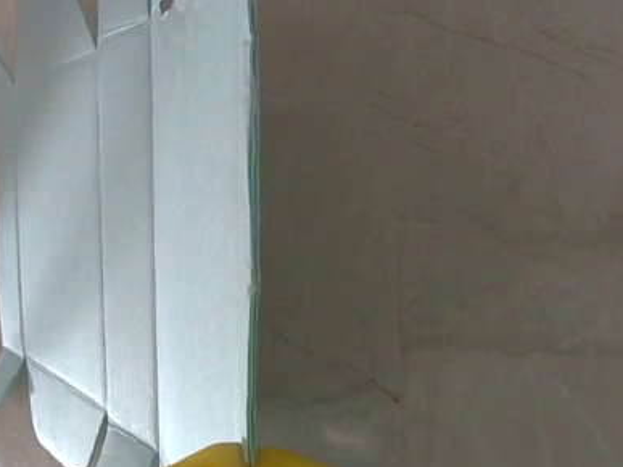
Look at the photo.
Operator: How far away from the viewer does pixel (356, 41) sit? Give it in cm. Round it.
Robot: Looks like 23 cm.
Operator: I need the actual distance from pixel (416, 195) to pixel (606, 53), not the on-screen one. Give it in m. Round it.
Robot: Around 0.07 m.
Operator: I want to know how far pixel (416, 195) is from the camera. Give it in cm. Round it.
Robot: Roughly 21 cm.
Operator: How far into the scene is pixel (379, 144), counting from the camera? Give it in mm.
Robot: Roughly 219 mm.
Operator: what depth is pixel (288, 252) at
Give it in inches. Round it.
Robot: Looks like 9 in.
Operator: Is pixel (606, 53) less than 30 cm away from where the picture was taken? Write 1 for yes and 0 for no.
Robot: 1
